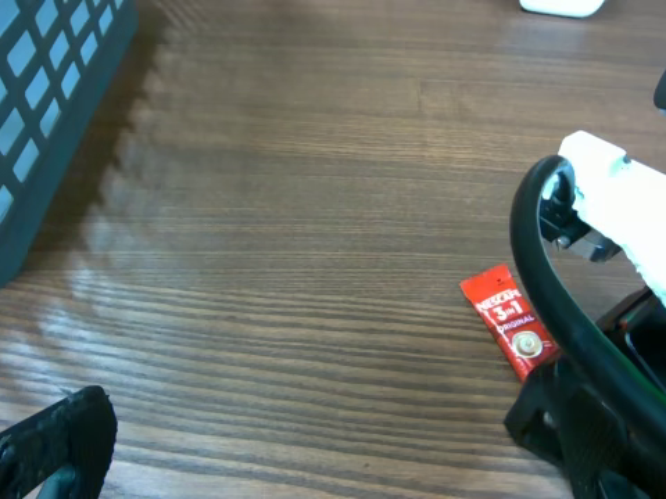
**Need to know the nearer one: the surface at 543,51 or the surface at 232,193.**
the surface at 232,193

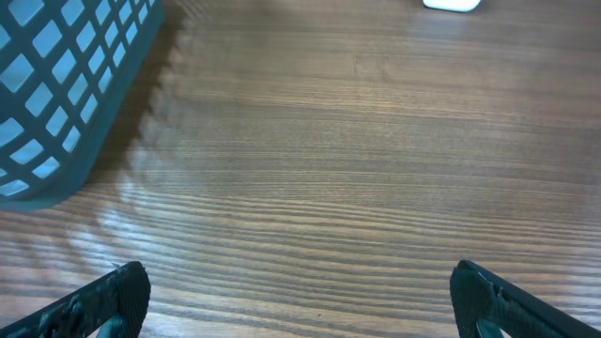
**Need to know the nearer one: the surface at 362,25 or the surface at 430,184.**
the surface at 430,184

